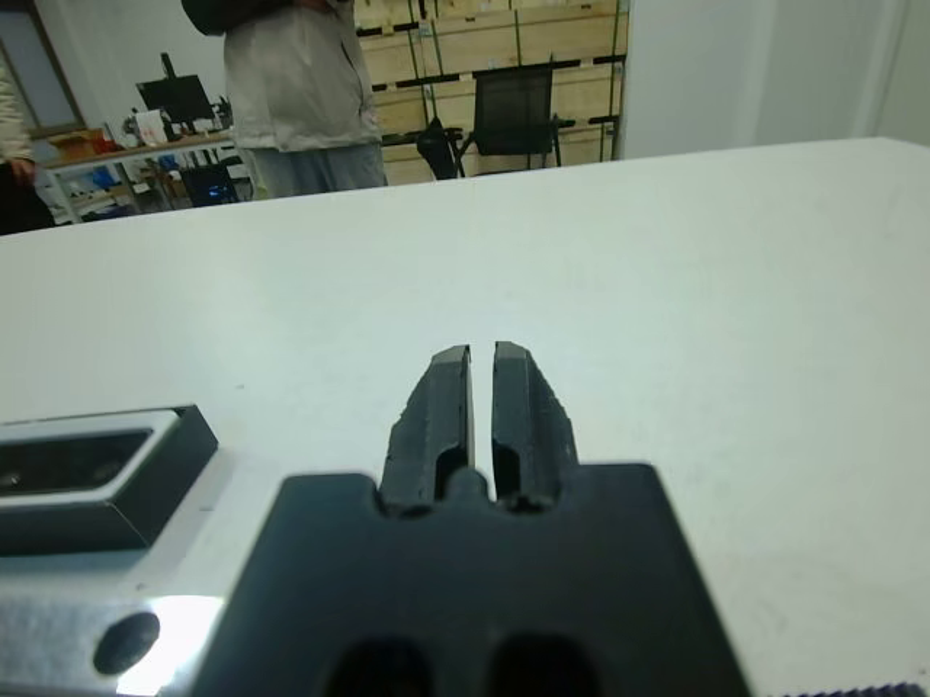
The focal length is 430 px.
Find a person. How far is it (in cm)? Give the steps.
Position in the image: (292, 87)
Endpoints: (231, 103), (368, 77)
Size in pixels = √((368 - 231)² + (103 - 77)²) = 139 px
Real size ≈ 38.6 cm
Depth = focal length × real size / size in pixels = 430 × 38.6 / 139 = 119.4 cm
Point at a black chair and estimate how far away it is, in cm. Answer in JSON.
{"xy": [515, 116], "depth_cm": 222.6}
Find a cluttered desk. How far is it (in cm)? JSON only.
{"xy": [147, 153], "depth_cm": 259.0}
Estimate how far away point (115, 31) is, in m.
3.209
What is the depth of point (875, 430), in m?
0.143
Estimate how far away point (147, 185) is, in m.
3.714
